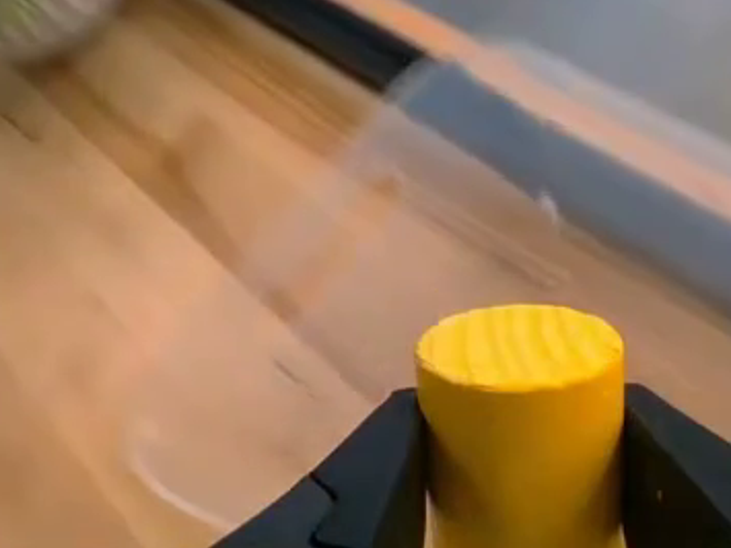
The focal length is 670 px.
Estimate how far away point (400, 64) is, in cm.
28.0
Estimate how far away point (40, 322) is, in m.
0.282
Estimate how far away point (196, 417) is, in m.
0.248
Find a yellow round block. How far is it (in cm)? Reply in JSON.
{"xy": [517, 448], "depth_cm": 8.6}
